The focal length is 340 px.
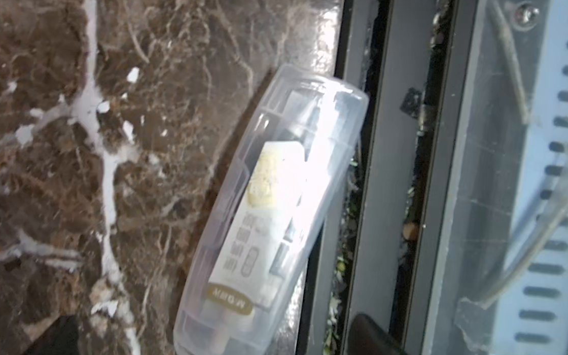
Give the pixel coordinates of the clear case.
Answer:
(272,213)

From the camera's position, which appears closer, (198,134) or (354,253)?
(198,134)

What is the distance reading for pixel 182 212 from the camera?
160 mm

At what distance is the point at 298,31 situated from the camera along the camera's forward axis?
0.158m

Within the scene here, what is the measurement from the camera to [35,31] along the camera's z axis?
0.130 metres

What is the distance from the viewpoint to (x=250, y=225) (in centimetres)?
14.8

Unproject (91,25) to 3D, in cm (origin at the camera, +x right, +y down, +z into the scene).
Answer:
(-8.7, -6.4, 13.5)

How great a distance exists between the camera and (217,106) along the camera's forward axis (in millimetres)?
155

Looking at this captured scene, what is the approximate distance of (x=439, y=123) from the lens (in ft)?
0.586

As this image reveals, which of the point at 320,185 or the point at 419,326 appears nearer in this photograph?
the point at 320,185

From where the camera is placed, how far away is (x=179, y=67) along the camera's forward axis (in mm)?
148

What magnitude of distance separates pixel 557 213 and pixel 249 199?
0.148 meters

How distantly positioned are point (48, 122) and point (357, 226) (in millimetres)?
155

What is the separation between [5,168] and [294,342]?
16.1cm

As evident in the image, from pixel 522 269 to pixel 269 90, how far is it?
14.6cm

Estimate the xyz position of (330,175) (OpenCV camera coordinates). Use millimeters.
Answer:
(18, -2, 153)

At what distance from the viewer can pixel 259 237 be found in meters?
0.150

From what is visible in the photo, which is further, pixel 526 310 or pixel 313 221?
pixel 526 310
